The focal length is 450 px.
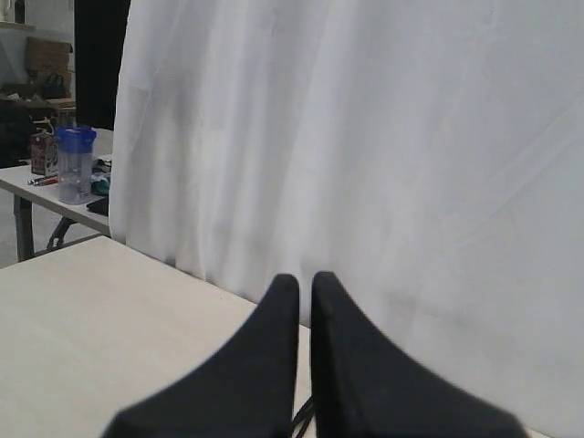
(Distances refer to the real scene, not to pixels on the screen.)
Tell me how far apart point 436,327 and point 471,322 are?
0.169 feet

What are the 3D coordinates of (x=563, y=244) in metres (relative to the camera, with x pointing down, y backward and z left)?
(0.054, -0.565, -0.339)

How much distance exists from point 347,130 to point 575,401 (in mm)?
478

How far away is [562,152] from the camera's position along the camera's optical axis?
0.54 m

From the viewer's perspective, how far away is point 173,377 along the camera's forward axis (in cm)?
62.7

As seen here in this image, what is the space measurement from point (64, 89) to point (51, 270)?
326.6cm

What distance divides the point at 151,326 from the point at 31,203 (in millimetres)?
803

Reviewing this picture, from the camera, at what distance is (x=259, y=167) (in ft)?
2.52

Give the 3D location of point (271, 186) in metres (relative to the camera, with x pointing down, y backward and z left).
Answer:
(-0.024, -0.765, 0.033)

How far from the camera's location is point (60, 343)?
25.87 inches

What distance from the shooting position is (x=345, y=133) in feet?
2.21

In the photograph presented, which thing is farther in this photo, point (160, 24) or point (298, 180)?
point (160, 24)

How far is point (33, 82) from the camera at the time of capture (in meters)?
3.49

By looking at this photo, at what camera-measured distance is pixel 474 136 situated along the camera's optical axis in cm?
58.5

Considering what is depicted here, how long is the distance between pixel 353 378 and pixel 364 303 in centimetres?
68.6

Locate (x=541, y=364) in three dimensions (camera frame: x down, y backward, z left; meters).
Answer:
(0.221, -0.613, -0.338)

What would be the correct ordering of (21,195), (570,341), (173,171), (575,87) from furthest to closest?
(21,195) → (173,171) → (570,341) → (575,87)

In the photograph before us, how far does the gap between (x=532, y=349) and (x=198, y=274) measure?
59.5 centimetres

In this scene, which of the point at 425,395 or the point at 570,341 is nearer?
the point at 425,395

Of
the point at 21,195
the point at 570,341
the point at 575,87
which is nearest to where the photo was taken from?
the point at 575,87

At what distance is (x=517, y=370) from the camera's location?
632 millimetres

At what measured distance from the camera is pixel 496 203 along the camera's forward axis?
1.943 feet

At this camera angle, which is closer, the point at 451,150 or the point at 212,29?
the point at 451,150
